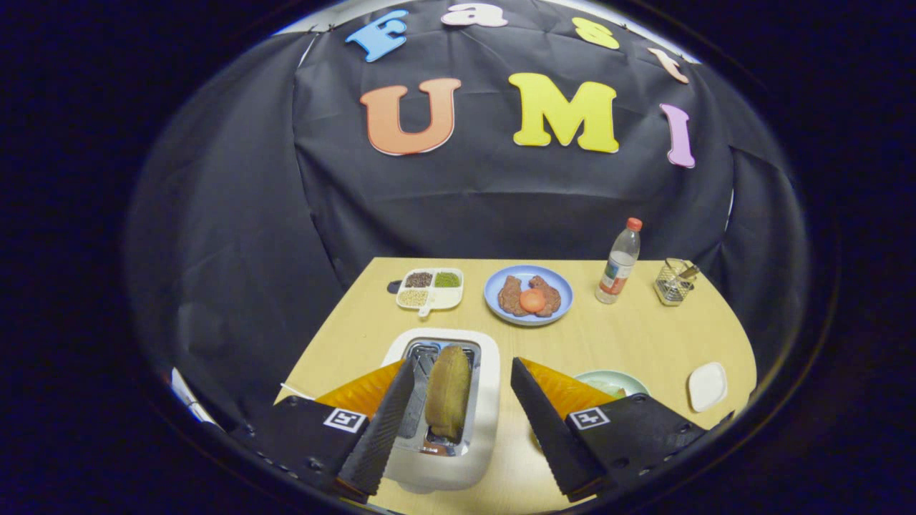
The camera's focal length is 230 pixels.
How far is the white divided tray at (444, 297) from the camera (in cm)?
56.3
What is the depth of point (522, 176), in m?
0.652
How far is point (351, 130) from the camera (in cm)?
56.0
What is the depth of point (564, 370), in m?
0.334
